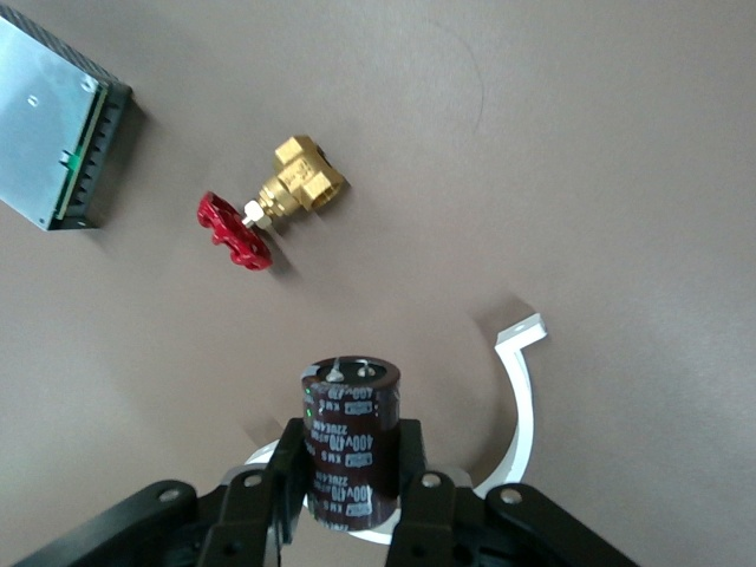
The physical width of the dark maroon capacitor comes out to 0.028 meters.
The actual length of the dark maroon capacitor is close to 0.051 meters.
From where the picture was taken, the white curved clip @ (528,331) is about 0.228 meters away.
